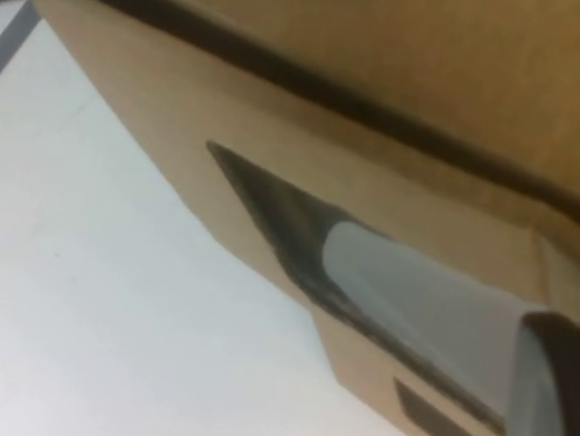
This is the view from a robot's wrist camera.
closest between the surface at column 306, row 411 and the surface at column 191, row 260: surface at column 306, row 411
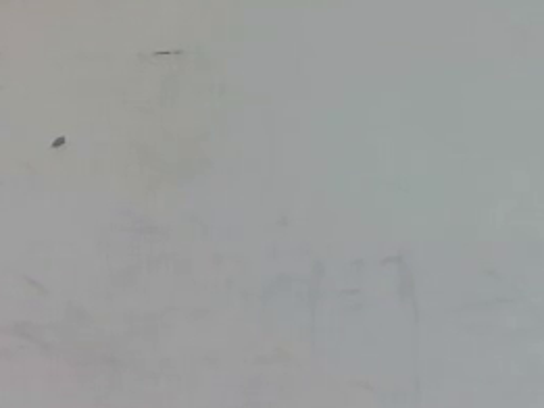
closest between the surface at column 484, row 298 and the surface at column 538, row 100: surface at column 484, row 298
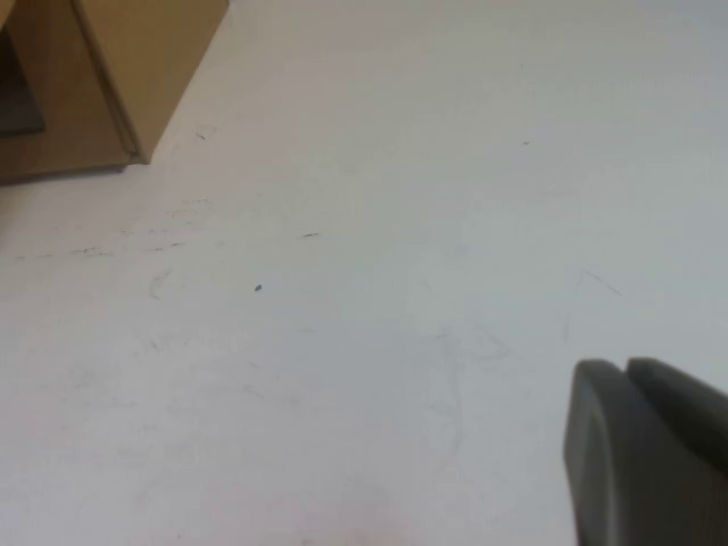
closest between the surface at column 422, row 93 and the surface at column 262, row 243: surface at column 262, row 243
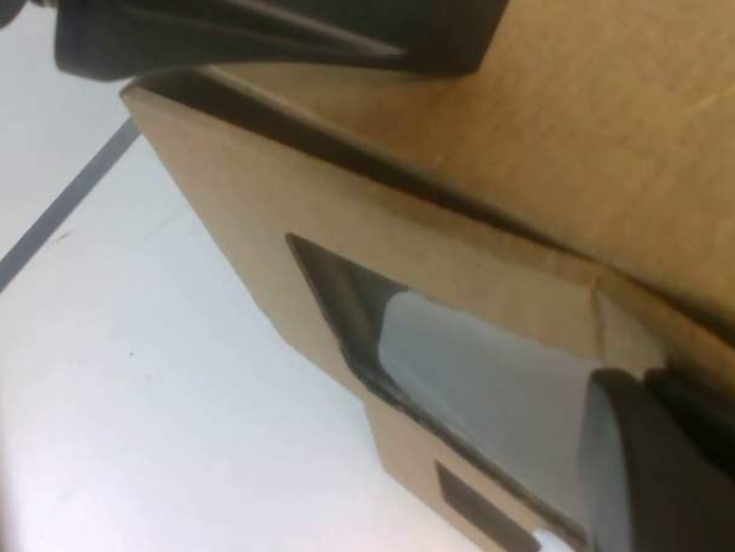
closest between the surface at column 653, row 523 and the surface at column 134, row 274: surface at column 653, row 523
